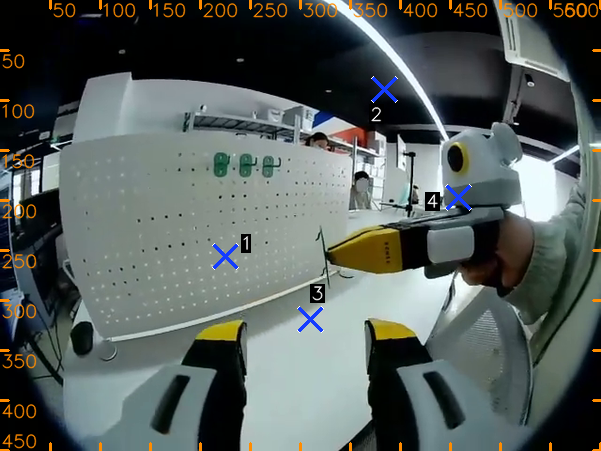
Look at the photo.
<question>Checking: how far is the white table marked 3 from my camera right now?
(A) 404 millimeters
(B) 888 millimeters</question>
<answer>(A)</answer>
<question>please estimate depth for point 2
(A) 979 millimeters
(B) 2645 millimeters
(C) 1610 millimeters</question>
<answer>(B)</answer>
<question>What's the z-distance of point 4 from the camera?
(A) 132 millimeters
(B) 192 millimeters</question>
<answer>(A)</answer>
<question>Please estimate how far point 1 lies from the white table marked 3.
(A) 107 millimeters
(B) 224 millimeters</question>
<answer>(B)</answer>
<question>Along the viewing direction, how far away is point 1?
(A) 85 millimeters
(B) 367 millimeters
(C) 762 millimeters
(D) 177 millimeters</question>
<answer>(B)</answer>
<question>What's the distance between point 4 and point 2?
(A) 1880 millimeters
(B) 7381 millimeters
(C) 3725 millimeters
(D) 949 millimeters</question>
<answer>(C)</answer>
